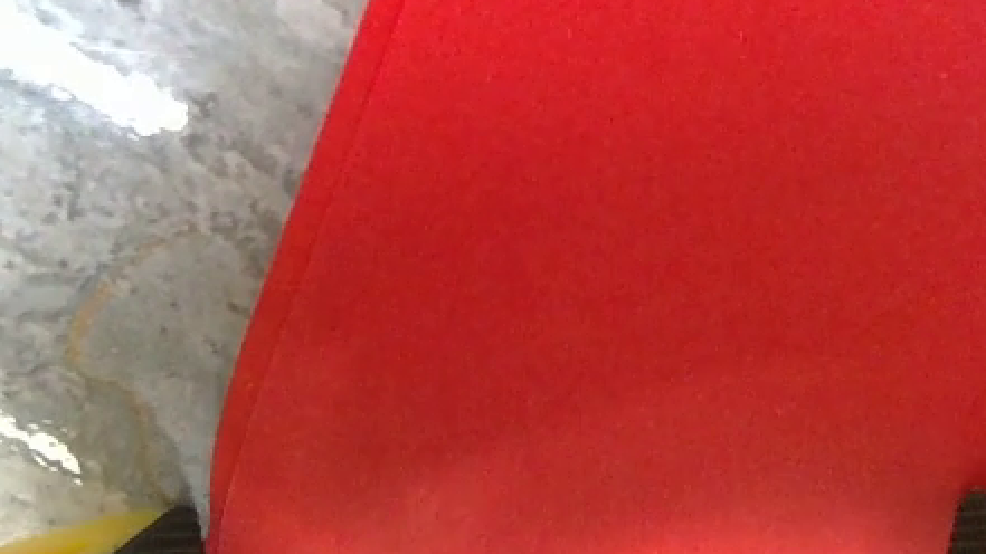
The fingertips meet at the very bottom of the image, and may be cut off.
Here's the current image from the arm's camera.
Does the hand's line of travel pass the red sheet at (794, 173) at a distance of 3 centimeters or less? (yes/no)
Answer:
no
